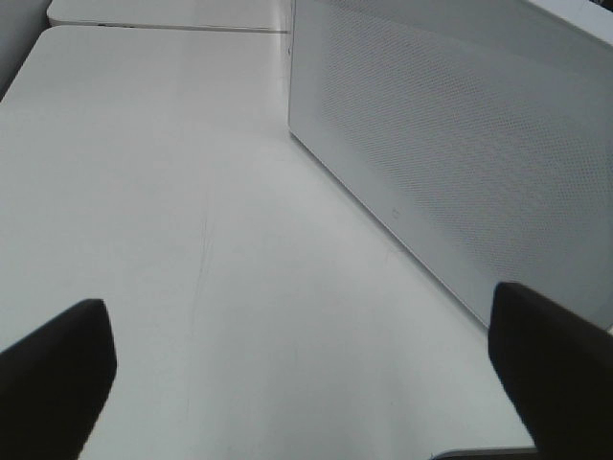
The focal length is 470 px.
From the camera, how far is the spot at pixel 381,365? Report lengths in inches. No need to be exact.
Maybe 14 in.
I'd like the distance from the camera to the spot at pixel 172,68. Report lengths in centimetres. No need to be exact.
The depth is 61 cm.
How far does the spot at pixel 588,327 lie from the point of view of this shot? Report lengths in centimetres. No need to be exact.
Roughly 9 cm from the viewpoint.
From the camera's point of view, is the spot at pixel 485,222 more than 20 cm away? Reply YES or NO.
YES
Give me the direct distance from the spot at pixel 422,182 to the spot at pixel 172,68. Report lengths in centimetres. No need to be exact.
~39 cm
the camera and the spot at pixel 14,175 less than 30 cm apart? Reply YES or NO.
NO
